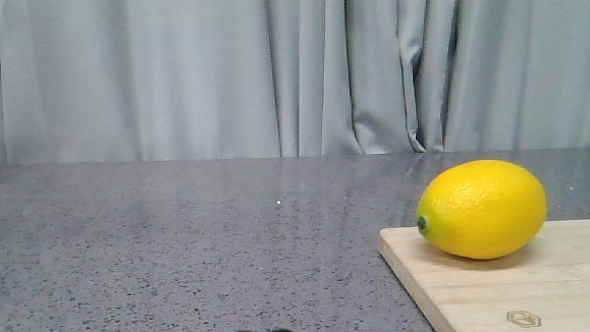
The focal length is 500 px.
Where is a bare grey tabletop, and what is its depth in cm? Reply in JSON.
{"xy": [142, 265], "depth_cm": 38.8}
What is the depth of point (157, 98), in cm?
68.6
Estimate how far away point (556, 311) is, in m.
0.279
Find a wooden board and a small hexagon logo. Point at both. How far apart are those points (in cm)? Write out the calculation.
Wooden board: pixel (494, 306), depth ≈ 28.5 cm
Small hexagon logo: pixel (524, 319), depth ≈ 27.2 cm
Difference across the image ≈ 1.1 cm
Depth difference = 28.5 - 27.2 = 1.3 cm
Straight-line distance = √(difference across the image² + depth difference²) = √(1.1² + 1.3²) = 1.7 cm
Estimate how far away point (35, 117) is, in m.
0.667
